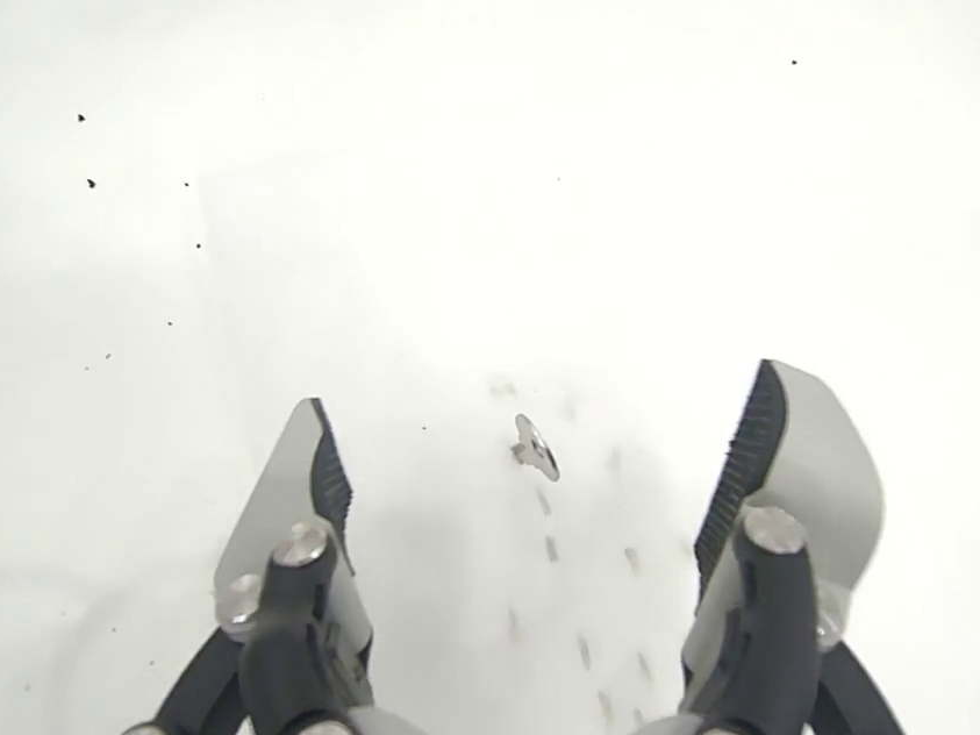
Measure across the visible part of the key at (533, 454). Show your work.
Real size ≈ 1.9 cm
Edges: (516, 430), (551, 480)
Apparent size = sqrt((551 - 516)^2 + (480 - 430)^2) = 61 px
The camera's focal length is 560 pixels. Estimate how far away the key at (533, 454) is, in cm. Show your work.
Depth = focal length * real size / apparent size = 560 * 1.9 / 61 = 17.4 cm
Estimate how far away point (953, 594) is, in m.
0.175
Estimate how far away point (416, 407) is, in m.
0.173
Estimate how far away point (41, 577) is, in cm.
15.6
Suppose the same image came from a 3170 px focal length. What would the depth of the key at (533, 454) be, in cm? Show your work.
Depth = focal length * real size / apparent size = 3170 * 1.9 / 61 = 98.7 cm
